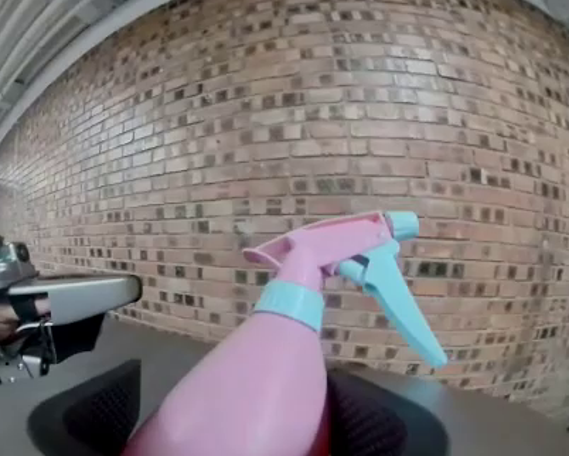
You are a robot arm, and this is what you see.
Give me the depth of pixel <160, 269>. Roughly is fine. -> roughly 78 centimeters
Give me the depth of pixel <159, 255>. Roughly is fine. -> roughly 77 centimeters
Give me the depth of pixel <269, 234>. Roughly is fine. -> roughly 71 centimeters
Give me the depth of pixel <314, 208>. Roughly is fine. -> roughly 69 centimeters
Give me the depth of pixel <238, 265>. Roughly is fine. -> roughly 73 centimeters
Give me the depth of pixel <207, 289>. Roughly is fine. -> roughly 75 centimeters
